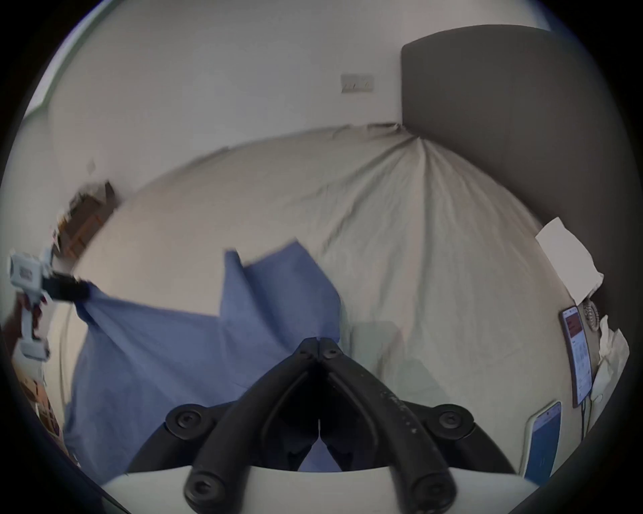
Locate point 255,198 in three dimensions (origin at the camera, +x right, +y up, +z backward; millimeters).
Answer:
(-143, 128, -384)

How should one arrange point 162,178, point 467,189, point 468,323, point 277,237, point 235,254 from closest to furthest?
1. point 468,323
2. point 235,254
3. point 277,237
4. point 467,189
5. point 162,178

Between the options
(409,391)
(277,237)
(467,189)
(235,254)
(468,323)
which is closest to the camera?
(409,391)

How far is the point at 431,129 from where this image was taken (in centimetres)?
58.6

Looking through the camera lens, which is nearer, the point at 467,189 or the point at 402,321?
the point at 402,321

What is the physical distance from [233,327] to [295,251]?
0.410ft

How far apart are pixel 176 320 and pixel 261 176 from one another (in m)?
0.411

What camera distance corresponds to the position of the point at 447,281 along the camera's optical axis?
0.634ft

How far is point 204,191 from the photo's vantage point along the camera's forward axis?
1.580ft

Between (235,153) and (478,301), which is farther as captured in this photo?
(235,153)

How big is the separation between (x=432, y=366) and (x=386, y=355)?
0.047 meters

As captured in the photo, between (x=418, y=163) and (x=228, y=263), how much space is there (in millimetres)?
505

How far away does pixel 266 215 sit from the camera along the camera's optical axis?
1.077ft

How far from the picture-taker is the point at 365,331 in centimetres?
17.3

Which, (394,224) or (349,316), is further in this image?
(394,224)

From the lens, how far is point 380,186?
0.355 metres

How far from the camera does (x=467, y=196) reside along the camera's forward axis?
1.027 ft

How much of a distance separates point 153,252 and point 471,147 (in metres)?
0.914

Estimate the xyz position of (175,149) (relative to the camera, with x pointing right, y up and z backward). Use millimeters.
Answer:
(-927, 690, -844)

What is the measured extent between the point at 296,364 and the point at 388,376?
0.109m

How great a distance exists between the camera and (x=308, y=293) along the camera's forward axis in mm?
200

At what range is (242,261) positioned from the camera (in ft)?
0.847

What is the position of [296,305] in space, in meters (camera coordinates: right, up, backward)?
(-0.026, -0.050, -0.192)
